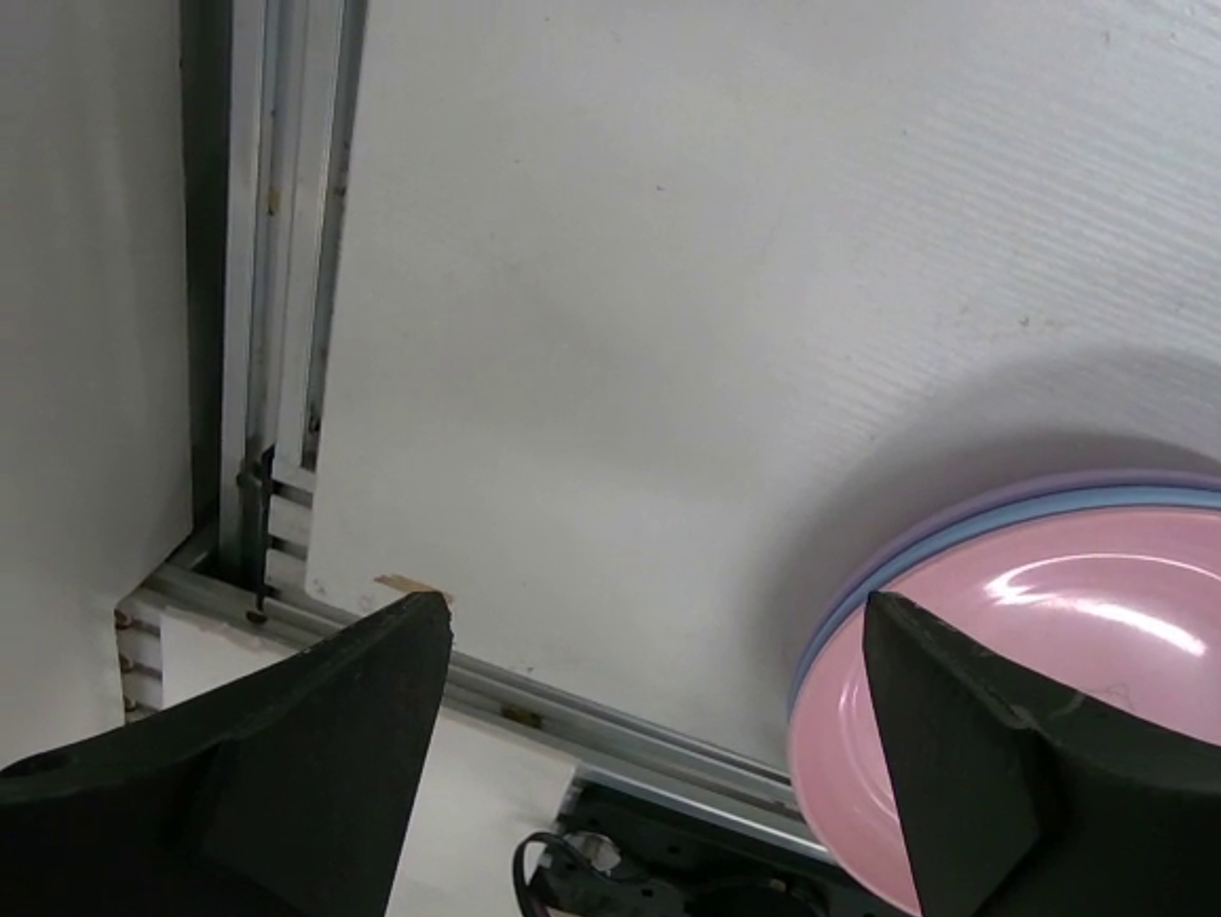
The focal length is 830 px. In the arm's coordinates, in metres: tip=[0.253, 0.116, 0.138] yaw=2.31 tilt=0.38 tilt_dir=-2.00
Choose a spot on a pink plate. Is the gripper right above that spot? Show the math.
Pink plate: at (1205, 622)
Going straight down, the gripper lands at: (723, 366)
Offset right in the picture: about 0.159 m
Offset up in the picture: about -0.075 m
Picture right, in the arm's axes = (cos(yaw), sin(yaw)) = (cos(2.31), sin(2.31)) = (-0.674, 0.739)
Picture up, in the arm's axes = (-sin(yaw), cos(yaw)) = (-0.739, -0.674)
Move = offset right * picture right + offset up * picture up = 0.159 * (-0.674, 0.739) + (-0.075) * (-0.739, -0.674) = (-0.052, 0.168) m
Target = tip + move = (0.253, 0.116) + (-0.052, 0.168) = (0.201, 0.284) m
Distance to move = sqrt((-0.052)^2 + 0.168^2) = 0.176 m
Lined up (within 0.02 m)? 0.176 >= 0.02, so no
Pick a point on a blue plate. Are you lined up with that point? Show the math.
Blue plate: at (1072, 501)
Going straight down, the gripper lands at: (723, 366)
Offset right in the picture: about 0.100 m
Offset up in the picture: about -0.022 m
Picture right, in the arm's axes = (cos(yaw), sin(yaw)) = (cos(2.31), sin(2.31)) = (-0.674, 0.739)
Picture up, in the arm's axes = (-sin(yaw), cos(yaw)) = (-0.739, -0.674)
Move = offset right * picture right + offset up * picture up = 0.100 * (-0.674, 0.739) + (-0.022) * (-0.739, -0.674) = (-0.051, 0.089) m
Target = tip + move = (0.253, 0.116) + (-0.051, 0.089) = (0.202, 0.205) m
Distance to move = sqrt((-0.051)^2 + 0.089^2) = 0.103 m
Lined up (within 0.02 m)? 0.103 >= 0.02, so no
